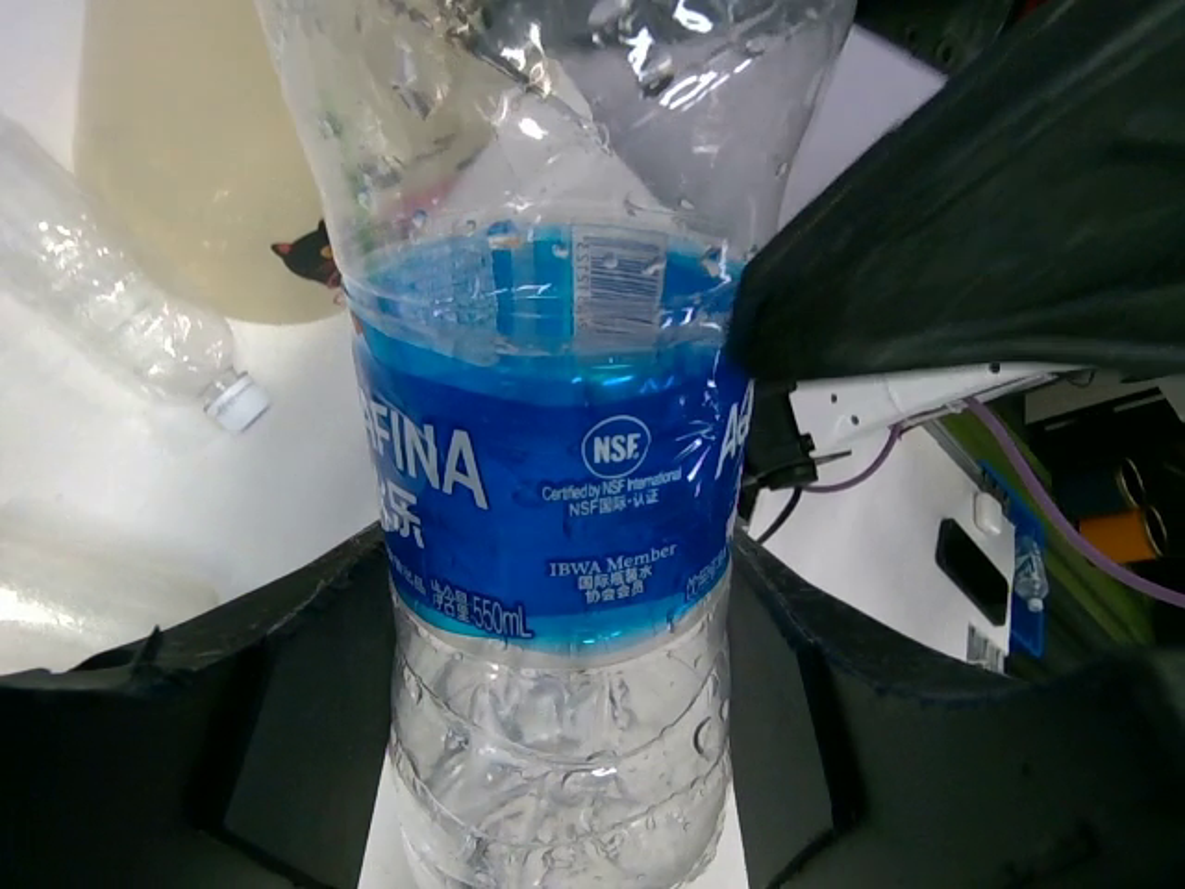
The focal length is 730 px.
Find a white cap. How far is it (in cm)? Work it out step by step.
Position in the image: (241, 406)
Edges: (220, 423), (258, 385)
Size in the image = sqrt((258 - 220)^2 + (423 - 385)^2) = 54 px
Real size: about 2.9 cm
Depth = focal length * real size / size in the image = 730 * 2.9 / 54 = 39.2 cm
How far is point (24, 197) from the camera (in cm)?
40.3
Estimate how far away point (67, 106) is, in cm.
42.8
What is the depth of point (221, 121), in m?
0.313
